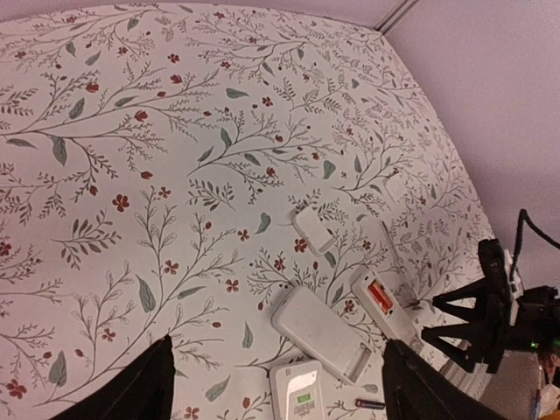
For this image, determine the depth of the spot at pixel (331, 324).
A) 60.8 centimeters B) 29.8 centimeters C) 14.6 centimeters D) 7.2 centimeters

B

Say the depth of the spot at pixel (381, 234).
A) 15.7 centimeters B) 64.7 centimeters C) 25.2 centimeters D) 40.4 centimeters

D

please estimate depth for the spot at pixel (510, 192)
A) 90.4 centimeters B) 58.1 centimeters

B

Checking: how far is the spot at pixel (361, 97) from my camera right now?
A) 27.6 centimeters B) 93.5 centimeters C) 50.8 centimeters

C

how far away is the spot at pixel (262, 223) from the camera in this shot
A) 18.9 centimeters B) 11.0 centimeters C) 32.5 centimeters D) 6.4 centimeters

C

Depth estimate for the spot at pixel (57, 298), please.
A) 38.8 centimeters B) 10.6 centimeters C) 74.2 centimeters D) 20.3 centimeters

D

